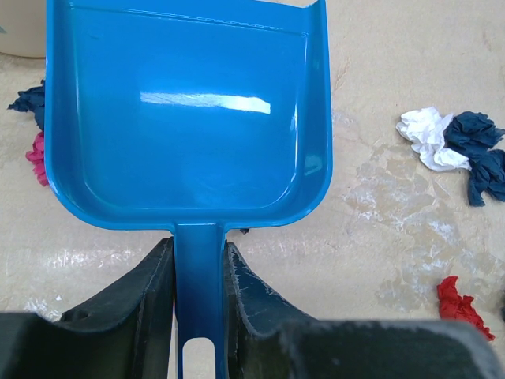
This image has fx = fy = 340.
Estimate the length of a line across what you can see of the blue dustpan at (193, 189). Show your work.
Physical size ≈ 10.6 cm
Endpoints: (53, 189), (326, 189)
Apparent size = 326 − 53 = 273 px
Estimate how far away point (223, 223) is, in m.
0.137
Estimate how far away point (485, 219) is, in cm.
30.0
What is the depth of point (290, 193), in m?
0.160
